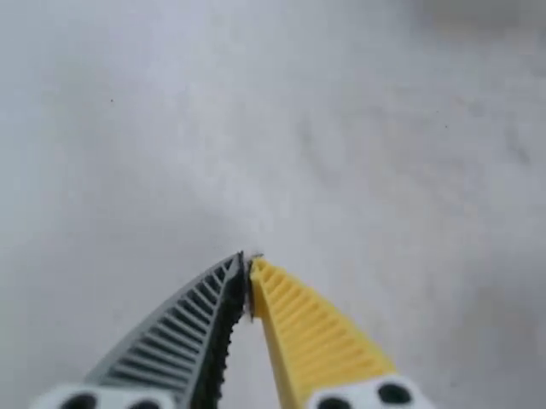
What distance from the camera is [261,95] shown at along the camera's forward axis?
0.573 ft

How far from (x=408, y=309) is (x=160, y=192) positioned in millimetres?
119

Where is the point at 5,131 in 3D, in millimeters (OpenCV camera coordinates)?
(-138, -38, 198)

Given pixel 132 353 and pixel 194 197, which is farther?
pixel 194 197

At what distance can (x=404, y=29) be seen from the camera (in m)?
0.164

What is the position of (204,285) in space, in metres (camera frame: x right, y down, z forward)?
(-0.021, 0.023, 0.113)

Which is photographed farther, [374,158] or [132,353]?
[374,158]

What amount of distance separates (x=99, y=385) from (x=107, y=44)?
0.554 ft

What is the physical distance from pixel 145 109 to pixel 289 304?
0.125m

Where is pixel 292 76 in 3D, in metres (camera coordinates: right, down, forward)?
(0.008, -0.058, 0.173)

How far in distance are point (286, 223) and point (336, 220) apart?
0.021 metres

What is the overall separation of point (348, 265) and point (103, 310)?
11.4 cm

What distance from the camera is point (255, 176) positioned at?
171 millimetres

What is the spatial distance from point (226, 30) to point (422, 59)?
89 millimetres

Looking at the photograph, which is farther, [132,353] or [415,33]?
[415,33]

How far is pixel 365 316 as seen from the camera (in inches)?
6.13

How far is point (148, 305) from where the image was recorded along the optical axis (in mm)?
174

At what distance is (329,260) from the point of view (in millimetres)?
161

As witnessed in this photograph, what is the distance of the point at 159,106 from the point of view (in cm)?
18.3

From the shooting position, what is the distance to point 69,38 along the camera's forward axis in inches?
7.71

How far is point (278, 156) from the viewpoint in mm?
170
